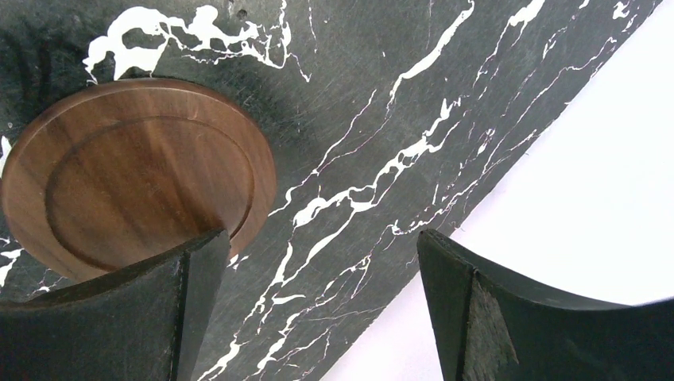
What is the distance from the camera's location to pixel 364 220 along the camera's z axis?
0.687ft

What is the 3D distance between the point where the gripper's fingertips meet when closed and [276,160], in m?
0.038

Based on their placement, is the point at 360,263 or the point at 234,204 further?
the point at 360,263

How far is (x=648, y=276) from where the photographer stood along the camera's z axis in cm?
23.6

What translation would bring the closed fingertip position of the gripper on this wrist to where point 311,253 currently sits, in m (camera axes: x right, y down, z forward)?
(-0.007, 0.017, 0.051)

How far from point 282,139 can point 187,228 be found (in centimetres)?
5.4

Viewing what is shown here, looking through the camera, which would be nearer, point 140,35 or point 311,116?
point 140,35

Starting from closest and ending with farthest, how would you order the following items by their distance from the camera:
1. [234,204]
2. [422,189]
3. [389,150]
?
1. [234,204]
2. [389,150]
3. [422,189]

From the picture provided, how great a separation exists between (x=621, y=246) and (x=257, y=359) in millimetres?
273

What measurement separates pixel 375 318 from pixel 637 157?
24.2 centimetres

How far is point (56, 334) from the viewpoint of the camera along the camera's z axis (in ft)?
0.194

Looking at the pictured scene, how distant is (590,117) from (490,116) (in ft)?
0.452

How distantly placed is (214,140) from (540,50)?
201 millimetres

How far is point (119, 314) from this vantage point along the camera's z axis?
0.076 meters

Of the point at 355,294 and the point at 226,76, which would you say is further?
the point at 355,294

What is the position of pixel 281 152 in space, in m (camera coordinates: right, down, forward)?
(-0.025, -0.019, 0.153)

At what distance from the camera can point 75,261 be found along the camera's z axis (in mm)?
123

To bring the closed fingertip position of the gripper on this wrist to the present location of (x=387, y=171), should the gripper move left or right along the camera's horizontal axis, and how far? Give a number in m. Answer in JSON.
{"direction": "right", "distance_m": 0.036}

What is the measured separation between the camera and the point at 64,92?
0.102 meters

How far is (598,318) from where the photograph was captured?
0.048 meters

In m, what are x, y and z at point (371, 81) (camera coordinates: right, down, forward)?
(0.015, -0.052, 0.158)

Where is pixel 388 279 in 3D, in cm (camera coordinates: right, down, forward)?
(3.9, 6.6, 26.5)

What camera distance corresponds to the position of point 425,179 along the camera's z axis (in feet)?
0.724

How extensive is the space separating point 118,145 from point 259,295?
11.6cm

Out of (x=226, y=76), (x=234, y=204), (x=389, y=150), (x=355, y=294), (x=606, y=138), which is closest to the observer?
(x=226, y=76)

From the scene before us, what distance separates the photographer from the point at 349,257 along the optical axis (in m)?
0.223

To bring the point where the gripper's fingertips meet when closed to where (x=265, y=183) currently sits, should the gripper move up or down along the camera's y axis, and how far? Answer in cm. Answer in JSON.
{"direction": "up", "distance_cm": 2.2}
